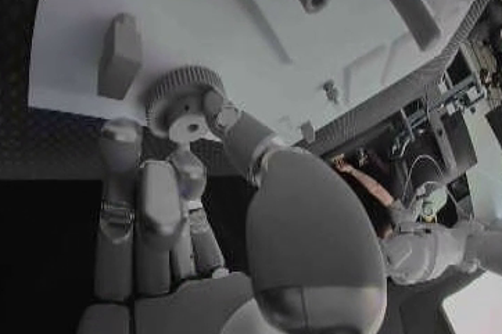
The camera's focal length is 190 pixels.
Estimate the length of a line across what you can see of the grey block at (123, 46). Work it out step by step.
Physical size ~ 3.2 cm
Edges: (112, 99), (130, 15)
Size in the image = sqrt((130 - 112)**2 + (99 - 15)**2) = 86 px
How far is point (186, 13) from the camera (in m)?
0.079
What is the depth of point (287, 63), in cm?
13.8
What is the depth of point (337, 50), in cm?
13.6
